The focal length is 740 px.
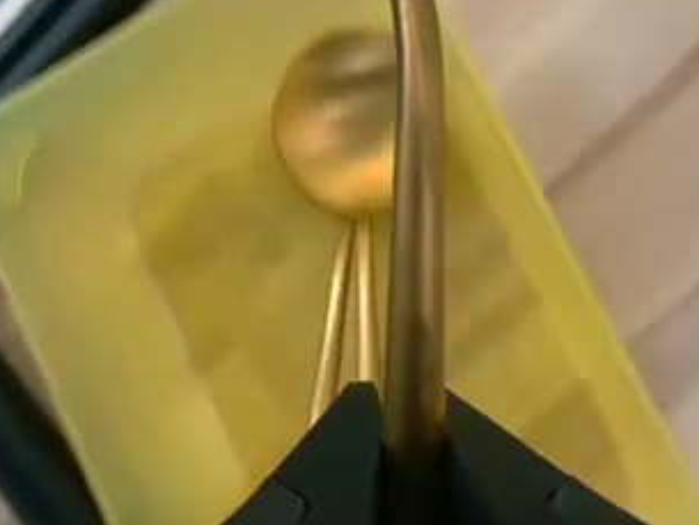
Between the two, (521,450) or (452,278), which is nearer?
(521,450)

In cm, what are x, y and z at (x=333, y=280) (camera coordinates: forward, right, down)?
(23.0, -0.5, 0.6)

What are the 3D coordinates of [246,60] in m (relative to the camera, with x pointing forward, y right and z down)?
(0.241, -0.033, -0.065)

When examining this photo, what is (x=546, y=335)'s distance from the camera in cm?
22.2

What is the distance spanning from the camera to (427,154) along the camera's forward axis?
0.089m

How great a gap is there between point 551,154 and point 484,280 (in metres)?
0.042

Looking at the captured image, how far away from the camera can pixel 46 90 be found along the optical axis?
0.620 ft

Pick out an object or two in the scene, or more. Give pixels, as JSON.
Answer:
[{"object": "gold spoon", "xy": [409, 140]}]

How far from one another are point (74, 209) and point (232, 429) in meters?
0.092

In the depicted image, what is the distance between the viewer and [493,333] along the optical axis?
225 millimetres

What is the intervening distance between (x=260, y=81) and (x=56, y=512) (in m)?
0.153

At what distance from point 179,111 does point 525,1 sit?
11.4 cm

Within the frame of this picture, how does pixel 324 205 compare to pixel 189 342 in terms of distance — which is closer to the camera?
pixel 324 205

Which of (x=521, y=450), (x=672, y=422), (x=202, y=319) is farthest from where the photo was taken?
(x=202, y=319)

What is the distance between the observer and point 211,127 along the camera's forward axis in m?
0.244

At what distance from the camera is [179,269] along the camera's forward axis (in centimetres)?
24.5

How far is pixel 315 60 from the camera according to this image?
0.710 feet

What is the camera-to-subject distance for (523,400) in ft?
0.730
